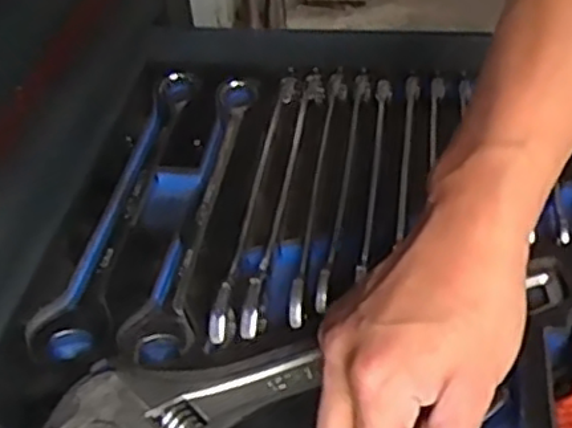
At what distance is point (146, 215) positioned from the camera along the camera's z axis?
0.52m

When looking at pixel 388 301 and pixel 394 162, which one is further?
pixel 394 162

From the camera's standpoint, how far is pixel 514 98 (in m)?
0.32

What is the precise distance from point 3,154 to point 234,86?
24.0cm

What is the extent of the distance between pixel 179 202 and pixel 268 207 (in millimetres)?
68

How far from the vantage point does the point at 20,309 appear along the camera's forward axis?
0.43m

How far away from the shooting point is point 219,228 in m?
0.49

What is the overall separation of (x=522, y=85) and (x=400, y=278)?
95 mm

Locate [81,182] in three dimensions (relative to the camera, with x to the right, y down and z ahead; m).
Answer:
(-0.133, -0.021, 0.501)

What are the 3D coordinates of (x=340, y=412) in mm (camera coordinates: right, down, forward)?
(23, 83, 321)

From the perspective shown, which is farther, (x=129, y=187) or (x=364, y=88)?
(x=364, y=88)

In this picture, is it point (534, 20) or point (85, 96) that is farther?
point (85, 96)

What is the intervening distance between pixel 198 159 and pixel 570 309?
0.868 feet

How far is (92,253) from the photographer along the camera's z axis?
479mm

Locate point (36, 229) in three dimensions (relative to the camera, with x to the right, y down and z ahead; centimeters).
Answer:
(-14.5, 0.9, 44.5)

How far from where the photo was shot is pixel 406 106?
0.56m

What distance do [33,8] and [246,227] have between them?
7.09 inches

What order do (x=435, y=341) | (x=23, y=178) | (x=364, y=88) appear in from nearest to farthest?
1. (x=435, y=341)
2. (x=23, y=178)
3. (x=364, y=88)

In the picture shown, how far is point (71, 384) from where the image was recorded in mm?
405

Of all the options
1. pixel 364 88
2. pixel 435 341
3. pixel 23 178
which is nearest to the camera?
pixel 435 341

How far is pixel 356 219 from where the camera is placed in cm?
49.3

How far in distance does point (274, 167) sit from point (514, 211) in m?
0.24

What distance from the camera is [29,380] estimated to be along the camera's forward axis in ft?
1.34
